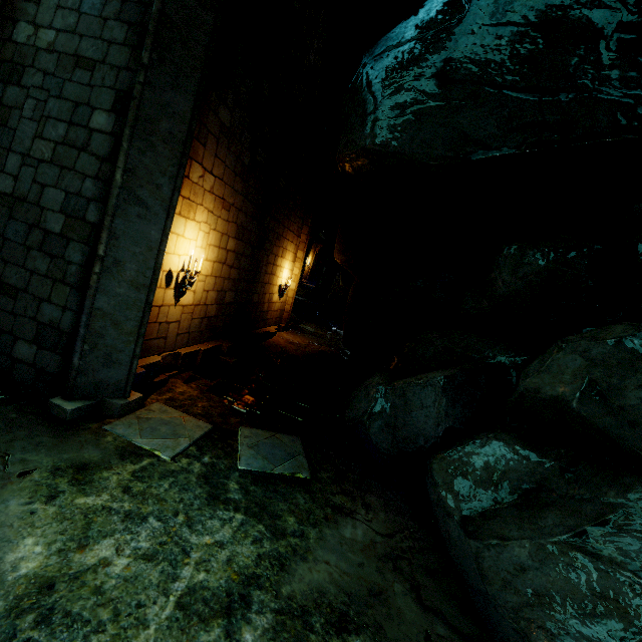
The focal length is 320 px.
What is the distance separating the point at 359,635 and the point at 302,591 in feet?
2.05

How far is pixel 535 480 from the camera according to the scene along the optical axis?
3.86m

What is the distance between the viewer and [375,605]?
3.36m

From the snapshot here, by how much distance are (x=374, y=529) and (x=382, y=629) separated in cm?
140

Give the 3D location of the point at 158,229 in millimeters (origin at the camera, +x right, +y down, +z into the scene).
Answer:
(-2368, -1341, 4691)

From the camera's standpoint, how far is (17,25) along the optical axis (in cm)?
509

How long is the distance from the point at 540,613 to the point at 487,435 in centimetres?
191

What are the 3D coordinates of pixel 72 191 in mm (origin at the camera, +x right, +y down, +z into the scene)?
(-3722, -1948, 4812)

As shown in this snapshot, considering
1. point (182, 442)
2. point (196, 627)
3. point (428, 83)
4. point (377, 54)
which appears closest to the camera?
point (196, 627)

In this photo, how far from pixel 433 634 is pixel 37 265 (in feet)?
22.8

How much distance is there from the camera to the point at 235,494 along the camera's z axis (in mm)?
4094

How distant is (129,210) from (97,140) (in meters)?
1.38

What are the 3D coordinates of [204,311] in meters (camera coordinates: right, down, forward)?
(-2.72, -0.22, 7.47)

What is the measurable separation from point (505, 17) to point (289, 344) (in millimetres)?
10073

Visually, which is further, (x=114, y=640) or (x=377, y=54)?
(x=377, y=54)

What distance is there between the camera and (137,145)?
4.35 metres

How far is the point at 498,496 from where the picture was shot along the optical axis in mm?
4043

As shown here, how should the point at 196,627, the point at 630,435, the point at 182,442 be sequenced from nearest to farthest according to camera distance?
the point at 196,627, the point at 630,435, the point at 182,442

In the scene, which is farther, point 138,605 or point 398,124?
point 398,124

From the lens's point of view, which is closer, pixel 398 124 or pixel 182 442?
pixel 182 442

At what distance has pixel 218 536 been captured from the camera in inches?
134

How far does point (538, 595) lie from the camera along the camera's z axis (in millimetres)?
3092

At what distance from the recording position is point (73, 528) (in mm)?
2951
